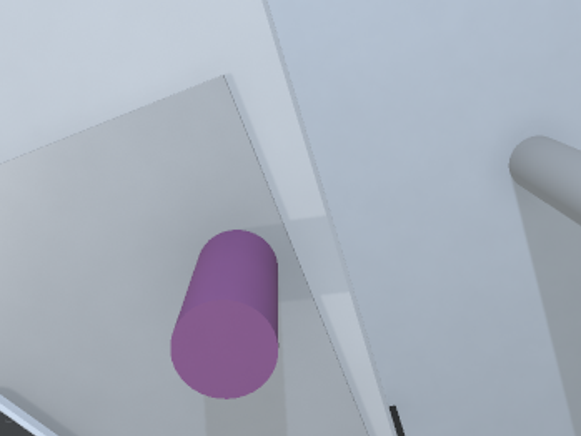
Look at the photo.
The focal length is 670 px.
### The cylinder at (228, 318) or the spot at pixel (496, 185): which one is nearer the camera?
That's the cylinder at (228, 318).

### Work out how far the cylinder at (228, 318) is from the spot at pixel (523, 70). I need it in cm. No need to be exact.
Roughly 96 cm.

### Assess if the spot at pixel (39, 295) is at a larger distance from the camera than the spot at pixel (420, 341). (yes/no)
no

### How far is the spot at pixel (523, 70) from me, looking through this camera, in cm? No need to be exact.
Around 106 cm.

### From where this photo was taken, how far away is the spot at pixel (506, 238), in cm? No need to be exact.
Approximately 114 cm.

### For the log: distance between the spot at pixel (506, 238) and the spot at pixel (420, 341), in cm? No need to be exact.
23 cm

